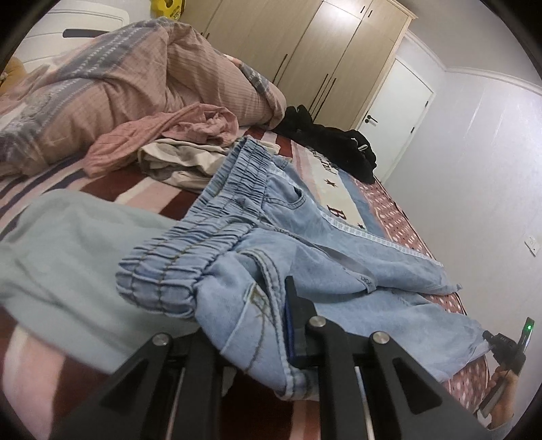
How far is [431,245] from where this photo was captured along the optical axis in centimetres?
164.8

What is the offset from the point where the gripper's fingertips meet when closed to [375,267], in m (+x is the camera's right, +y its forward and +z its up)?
(0.143, 0.122, -0.019)

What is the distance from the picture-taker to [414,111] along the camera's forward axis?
78.98 inches

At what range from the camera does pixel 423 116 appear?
6.577ft

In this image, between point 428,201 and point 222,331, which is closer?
point 222,331

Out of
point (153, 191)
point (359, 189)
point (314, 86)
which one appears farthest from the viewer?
point (314, 86)

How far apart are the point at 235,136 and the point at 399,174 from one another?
110.21 inches

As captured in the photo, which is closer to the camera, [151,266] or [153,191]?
[151,266]

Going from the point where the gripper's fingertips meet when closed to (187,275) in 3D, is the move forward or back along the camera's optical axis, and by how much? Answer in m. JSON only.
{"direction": "back", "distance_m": 0.050}

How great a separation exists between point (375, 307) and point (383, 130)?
2.844m

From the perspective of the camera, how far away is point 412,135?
2.217 metres

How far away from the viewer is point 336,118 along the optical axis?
1758 mm

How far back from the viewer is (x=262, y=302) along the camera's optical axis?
81mm

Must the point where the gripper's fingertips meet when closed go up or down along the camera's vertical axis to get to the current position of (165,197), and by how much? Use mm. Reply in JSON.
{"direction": "up", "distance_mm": 82}

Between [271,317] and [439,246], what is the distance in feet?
7.300

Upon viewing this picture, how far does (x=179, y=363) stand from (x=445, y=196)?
8.055 ft

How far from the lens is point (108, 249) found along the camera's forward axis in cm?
16.6

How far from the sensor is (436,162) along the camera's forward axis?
176.9cm

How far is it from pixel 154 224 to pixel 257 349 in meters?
0.211

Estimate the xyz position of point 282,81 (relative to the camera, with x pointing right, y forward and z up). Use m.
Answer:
(0.113, 1.561, 1.342)

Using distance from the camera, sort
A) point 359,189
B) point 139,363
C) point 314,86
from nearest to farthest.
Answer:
1. point 139,363
2. point 359,189
3. point 314,86

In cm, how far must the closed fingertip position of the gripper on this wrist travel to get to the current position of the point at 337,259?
12.7

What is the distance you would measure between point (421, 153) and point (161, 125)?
287.4 centimetres

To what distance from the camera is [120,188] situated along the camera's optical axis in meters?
0.270

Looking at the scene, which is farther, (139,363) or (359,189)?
(359,189)

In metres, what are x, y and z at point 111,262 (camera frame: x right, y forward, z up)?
(-0.155, 0.158, -0.034)

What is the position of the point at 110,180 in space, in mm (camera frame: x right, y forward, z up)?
(-274, 273, 82)
